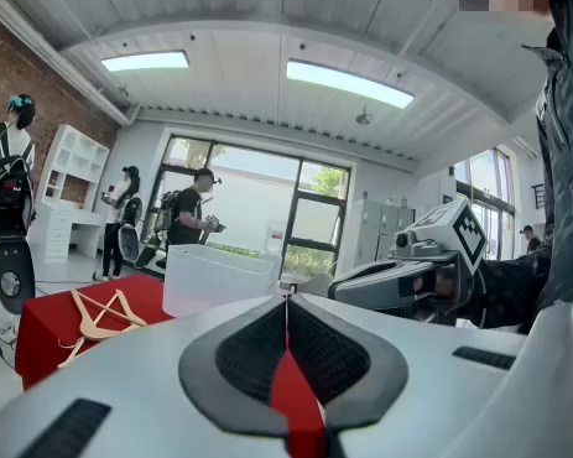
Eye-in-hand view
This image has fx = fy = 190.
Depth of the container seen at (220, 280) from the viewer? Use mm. Around 563mm.
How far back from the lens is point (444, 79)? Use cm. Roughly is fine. Around 108cm.
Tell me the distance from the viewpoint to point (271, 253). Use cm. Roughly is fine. Around 274cm.
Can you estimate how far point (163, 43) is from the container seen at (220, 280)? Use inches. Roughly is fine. Around 106in.
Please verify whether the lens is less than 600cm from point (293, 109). Yes.
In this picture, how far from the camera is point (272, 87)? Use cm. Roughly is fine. Around 202cm.
